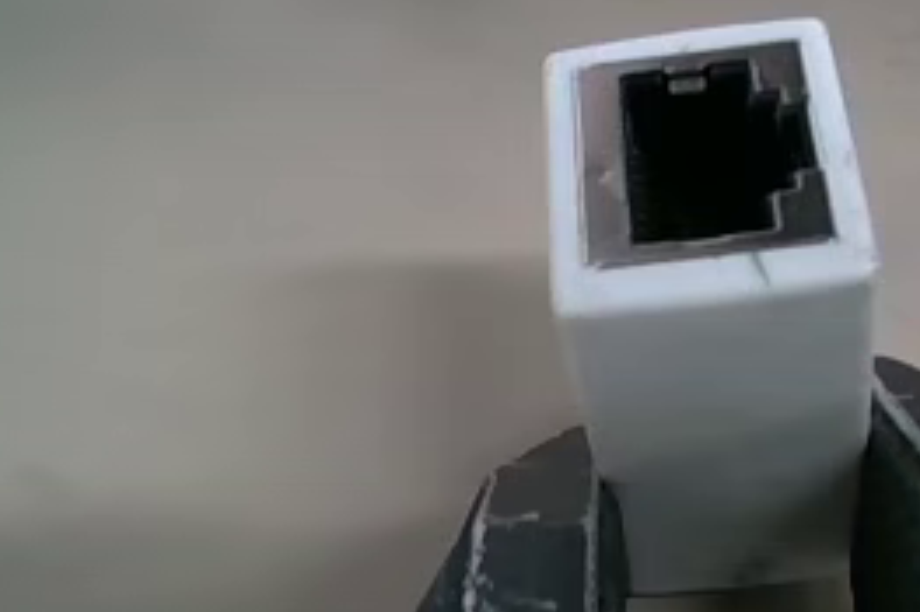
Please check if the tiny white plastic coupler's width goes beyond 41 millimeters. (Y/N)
N
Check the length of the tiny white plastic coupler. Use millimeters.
38 millimeters
